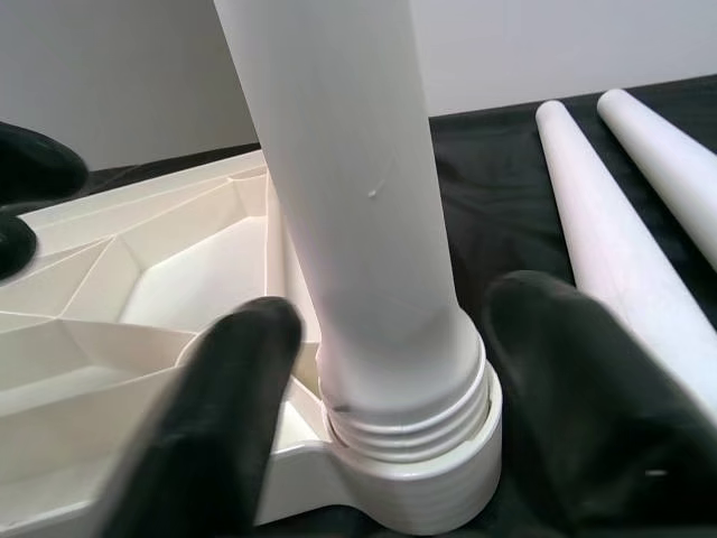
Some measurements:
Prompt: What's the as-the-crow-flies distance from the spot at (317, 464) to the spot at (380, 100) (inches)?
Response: Around 4.3 inches

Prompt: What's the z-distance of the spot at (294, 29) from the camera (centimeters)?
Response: Around 7.9 centimeters

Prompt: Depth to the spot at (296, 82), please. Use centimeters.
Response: Around 8.4 centimeters

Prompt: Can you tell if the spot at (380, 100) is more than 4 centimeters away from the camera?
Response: Yes

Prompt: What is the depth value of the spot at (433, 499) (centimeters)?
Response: Around 12.8 centimeters

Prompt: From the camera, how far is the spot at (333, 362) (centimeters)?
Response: Around 12.2 centimeters

